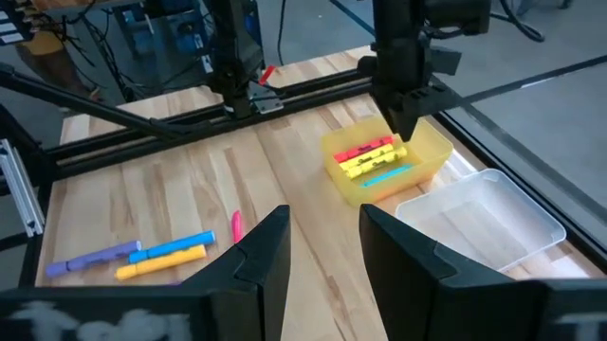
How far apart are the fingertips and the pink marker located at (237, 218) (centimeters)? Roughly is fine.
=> 39
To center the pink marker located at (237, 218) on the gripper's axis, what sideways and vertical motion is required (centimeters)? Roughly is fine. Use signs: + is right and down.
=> (-11, 18)
